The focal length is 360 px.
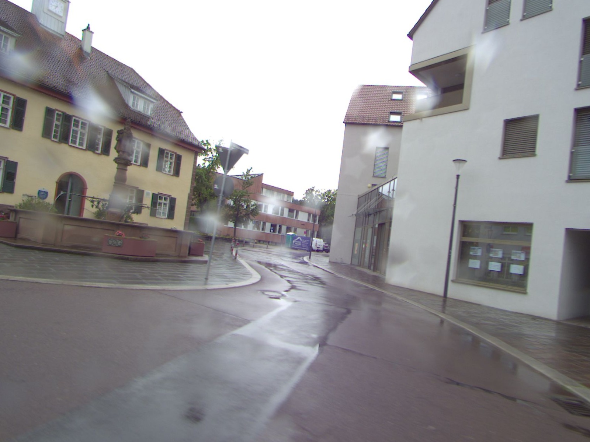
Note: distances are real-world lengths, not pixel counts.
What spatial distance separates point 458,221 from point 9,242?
614 inches

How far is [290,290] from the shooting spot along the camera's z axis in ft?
33.2

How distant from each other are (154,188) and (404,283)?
1806 cm

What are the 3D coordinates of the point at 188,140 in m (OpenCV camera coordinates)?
(-7.94, -5.82, 27.44)

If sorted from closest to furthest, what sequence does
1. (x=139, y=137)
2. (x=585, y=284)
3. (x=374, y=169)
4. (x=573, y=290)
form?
(x=573, y=290) < (x=585, y=284) < (x=139, y=137) < (x=374, y=169)

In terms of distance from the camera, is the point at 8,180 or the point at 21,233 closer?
the point at 21,233

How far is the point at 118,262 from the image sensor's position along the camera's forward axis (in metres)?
10.6

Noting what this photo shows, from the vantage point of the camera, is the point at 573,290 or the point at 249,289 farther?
the point at 573,290

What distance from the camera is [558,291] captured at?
37.3 feet

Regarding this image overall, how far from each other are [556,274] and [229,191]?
10500 millimetres

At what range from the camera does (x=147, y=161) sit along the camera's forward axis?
2454 cm

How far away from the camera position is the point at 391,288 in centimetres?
1581

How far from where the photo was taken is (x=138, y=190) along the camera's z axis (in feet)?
79.6

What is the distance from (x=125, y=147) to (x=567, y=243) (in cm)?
1577

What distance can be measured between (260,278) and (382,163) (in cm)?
1985

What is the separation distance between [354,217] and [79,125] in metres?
19.3

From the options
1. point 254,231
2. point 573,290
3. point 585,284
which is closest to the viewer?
point 573,290

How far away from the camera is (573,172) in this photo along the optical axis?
38.3 ft

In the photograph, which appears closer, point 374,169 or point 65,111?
point 65,111

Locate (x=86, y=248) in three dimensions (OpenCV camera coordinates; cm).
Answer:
(-639, 83, 1116)

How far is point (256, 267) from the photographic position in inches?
598

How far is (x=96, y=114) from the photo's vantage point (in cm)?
2161

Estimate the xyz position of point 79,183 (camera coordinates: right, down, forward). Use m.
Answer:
(-13.07, -2.18, 22.16)
